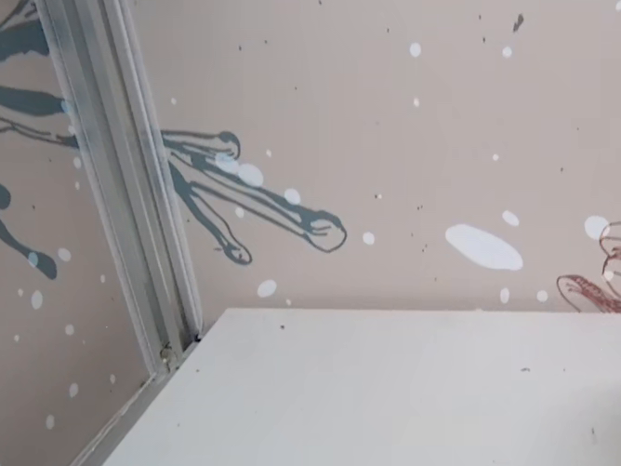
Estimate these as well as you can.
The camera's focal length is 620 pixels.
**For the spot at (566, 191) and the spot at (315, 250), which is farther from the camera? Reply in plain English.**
That's the spot at (315, 250).

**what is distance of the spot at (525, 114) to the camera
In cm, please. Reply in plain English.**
Estimated at 45.6 cm.

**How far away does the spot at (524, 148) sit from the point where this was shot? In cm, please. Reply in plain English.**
Maybe 46.3 cm.

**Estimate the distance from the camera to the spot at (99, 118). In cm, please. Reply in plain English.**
The camera is 51.5 cm from the spot at (99, 118).

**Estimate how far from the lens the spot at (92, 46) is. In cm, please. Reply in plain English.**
About 50.4 cm.

